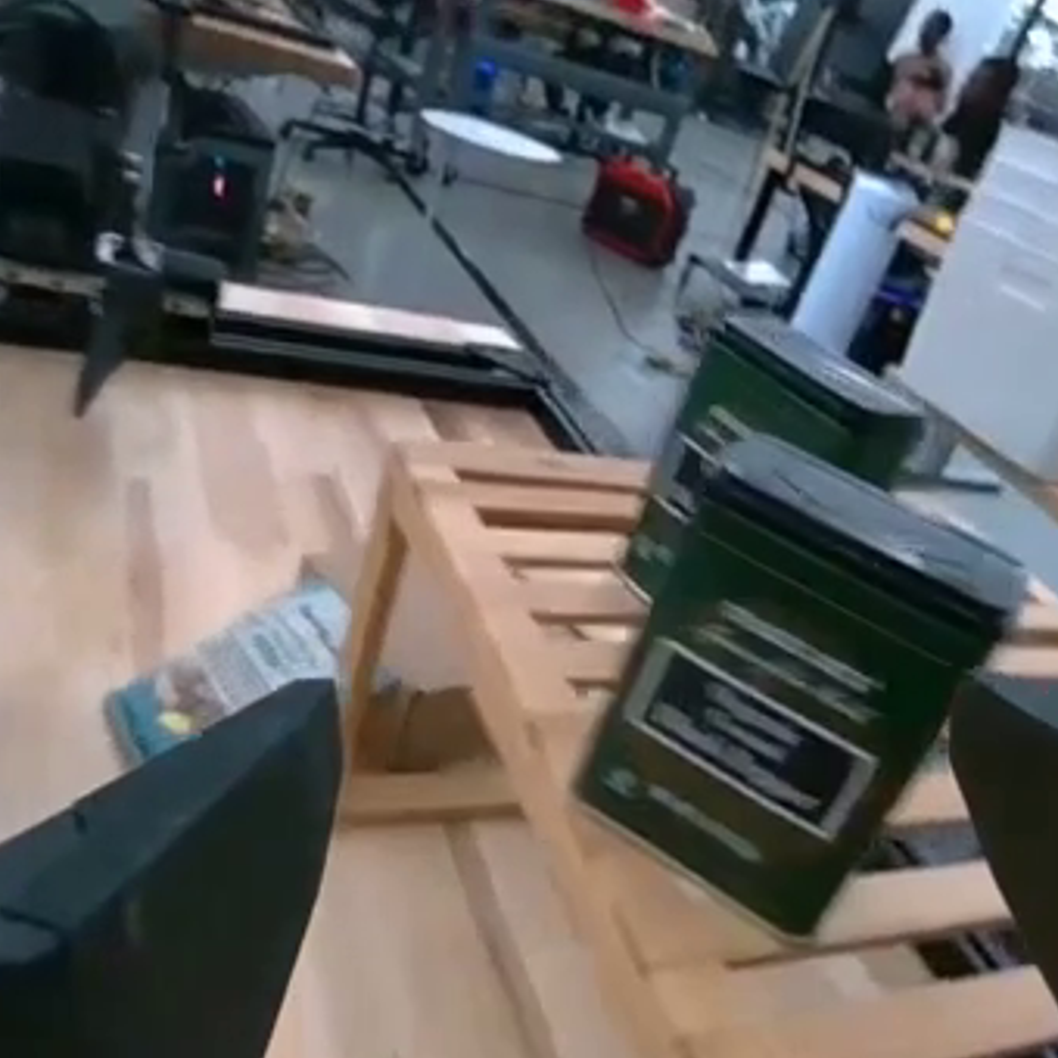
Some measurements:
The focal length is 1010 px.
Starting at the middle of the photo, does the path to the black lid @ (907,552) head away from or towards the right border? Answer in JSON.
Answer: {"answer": "towards"}
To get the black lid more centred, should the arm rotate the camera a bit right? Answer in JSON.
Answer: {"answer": "yes"}
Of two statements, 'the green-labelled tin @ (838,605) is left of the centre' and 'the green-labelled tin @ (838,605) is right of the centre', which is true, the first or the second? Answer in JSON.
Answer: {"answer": "the second"}
